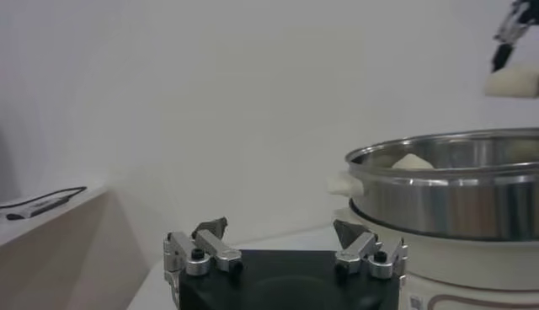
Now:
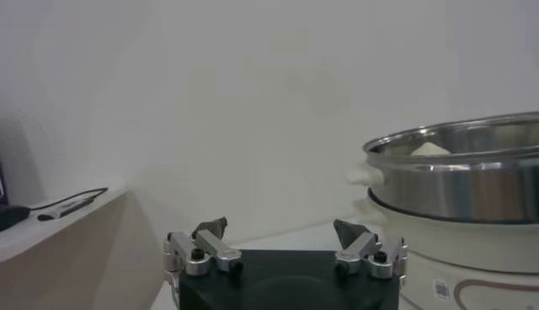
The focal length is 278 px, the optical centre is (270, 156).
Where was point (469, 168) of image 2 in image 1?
[447, 183]
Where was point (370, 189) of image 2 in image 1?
[351, 200]
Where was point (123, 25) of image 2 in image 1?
[109, 21]
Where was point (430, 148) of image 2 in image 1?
[412, 161]
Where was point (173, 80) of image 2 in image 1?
[160, 79]
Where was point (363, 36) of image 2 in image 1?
[352, 45]
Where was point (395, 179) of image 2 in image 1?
[375, 190]
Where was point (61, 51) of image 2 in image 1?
[42, 44]
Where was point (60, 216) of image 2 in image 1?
[30, 215]
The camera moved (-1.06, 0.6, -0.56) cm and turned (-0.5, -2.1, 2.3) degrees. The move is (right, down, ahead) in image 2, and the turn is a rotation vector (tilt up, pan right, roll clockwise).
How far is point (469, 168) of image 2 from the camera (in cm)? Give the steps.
Same point in image 1: (447, 183)
Lens distortion: small
Without the rotation = (447, 183) rotated by (0.5, 2.1, -2.3) degrees = (462, 174)
Parallax in x = 462 − 469 = -7 px, too small to triangulate
Depth by eye ≈ 27.9 cm
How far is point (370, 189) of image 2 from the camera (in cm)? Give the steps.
Same point in image 1: (351, 200)
Lens distortion: small
Without the rotation = (351, 200) rotated by (0.5, 2.1, -2.3) degrees = (364, 194)
Parallax in x = 364 − 370 = -6 px, too small to triangulate
Depth by eye ≈ 42.3 cm
